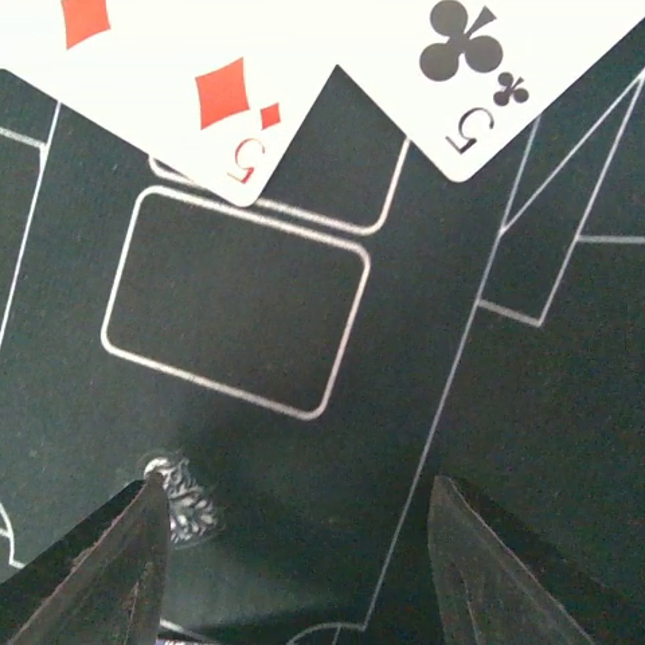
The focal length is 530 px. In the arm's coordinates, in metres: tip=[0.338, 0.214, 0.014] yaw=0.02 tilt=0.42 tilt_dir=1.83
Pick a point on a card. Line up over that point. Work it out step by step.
Card: at (464, 73)
Going straight down, the gripper lands at: (300, 499)
Offset right in the image ≈ 0.030 m
Offset up in the image ≈ 0.076 m
Image right, in the arm's axes = (cos(yaw), sin(yaw)) = (cos(0.02), sin(0.02)) = (1.000, 0.020)
Image up, in the arm's axes = (-sin(yaw), cos(yaw)) = (-0.020, 1.000)
Move = offset right · image right + offset up · image up = 0.030 · (1.000, 0.020) + 0.076 · (-0.020, 1.000) = (0.028, 0.077) m
New position = tip + move = (0.338, 0.214) + (0.028, 0.077) = (0.366, 0.291) m
Distance to move = √(0.028² + 0.077²) = 0.082 m
Lined up before moving (within 0.02 m)? 0.082 ≥ 0.02, so no
